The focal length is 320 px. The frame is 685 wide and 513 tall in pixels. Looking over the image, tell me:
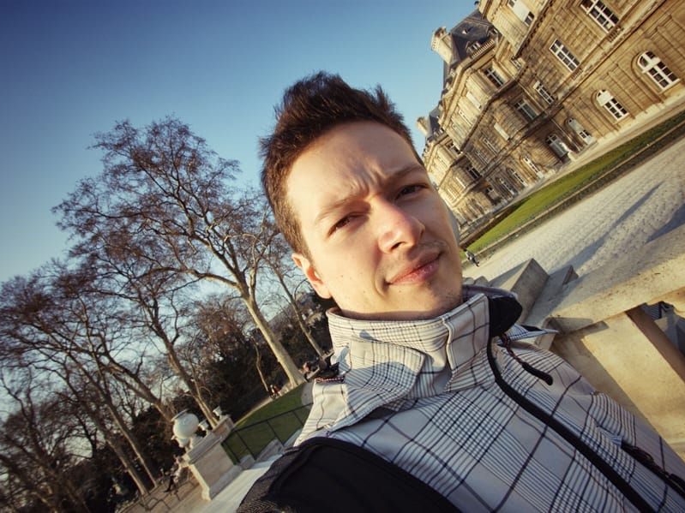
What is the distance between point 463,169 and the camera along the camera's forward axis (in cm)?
4394

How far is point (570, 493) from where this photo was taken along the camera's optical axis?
3.36 feet

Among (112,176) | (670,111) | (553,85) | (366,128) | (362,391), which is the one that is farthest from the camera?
(553,85)

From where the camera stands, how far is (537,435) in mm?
1129

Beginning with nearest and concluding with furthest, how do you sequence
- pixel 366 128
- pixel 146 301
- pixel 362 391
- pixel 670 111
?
pixel 362 391 → pixel 366 128 → pixel 146 301 → pixel 670 111

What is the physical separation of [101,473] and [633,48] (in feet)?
133

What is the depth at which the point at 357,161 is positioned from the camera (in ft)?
5.16

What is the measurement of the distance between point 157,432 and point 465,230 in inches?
1475

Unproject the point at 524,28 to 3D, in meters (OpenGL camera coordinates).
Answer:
(13.11, 16.41, -22.60)

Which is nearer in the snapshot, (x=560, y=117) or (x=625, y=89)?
(x=625, y=89)

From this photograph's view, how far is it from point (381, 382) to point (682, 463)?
160 cm

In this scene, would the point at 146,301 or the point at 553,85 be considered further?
the point at 553,85

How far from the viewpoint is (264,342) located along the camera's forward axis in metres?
32.7

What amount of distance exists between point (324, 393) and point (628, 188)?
13.9 meters

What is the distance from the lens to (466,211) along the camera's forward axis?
4757cm

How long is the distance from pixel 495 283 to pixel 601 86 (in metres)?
24.0

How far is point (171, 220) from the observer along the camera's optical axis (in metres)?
12.0

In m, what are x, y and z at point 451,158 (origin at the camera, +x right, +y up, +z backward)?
(15.38, 13.74, -44.67)

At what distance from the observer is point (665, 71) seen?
17.1 meters

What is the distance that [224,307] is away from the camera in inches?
769

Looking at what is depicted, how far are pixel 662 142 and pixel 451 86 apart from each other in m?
26.4

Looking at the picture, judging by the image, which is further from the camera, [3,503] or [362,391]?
[3,503]

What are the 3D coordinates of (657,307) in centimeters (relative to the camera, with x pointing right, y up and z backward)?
(461, -75, -450)
